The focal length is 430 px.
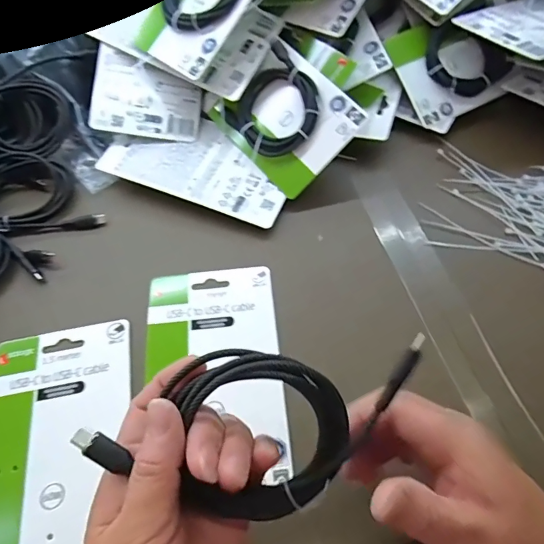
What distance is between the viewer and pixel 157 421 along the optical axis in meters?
0.183

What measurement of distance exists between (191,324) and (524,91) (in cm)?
39.3

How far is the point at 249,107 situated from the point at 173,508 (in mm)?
341

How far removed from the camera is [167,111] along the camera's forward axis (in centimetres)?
42.2

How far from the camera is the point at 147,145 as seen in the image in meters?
0.415

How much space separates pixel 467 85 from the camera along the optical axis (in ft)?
1.433

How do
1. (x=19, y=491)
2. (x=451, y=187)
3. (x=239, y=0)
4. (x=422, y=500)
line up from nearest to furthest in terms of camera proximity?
(x=422, y=500) → (x=19, y=491) → (x=239, y=0) → (x=451, y=187)

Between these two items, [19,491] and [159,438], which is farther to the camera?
[19,491]

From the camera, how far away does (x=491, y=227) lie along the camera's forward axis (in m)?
0.382

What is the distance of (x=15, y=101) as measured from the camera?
416 millimetres

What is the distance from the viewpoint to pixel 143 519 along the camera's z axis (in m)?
0.167

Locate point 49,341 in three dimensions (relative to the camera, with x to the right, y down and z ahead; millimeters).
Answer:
(-172, 53, 329)

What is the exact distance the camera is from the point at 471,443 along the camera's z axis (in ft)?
0.652

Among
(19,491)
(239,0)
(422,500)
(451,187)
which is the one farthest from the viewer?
(451,187)

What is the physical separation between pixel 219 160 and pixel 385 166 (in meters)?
0.163

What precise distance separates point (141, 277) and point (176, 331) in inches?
3.01

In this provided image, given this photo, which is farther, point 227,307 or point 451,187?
point 451,187

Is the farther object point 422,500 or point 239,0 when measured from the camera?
point 239,0

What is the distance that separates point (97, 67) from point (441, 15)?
1.103 feet

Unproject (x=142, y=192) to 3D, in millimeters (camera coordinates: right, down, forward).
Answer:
(-121, -74, 398)

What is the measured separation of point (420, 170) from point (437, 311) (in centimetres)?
15.3

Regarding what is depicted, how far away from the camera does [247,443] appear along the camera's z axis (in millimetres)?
190

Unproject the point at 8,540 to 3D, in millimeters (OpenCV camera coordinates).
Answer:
(-162, 165, 262)
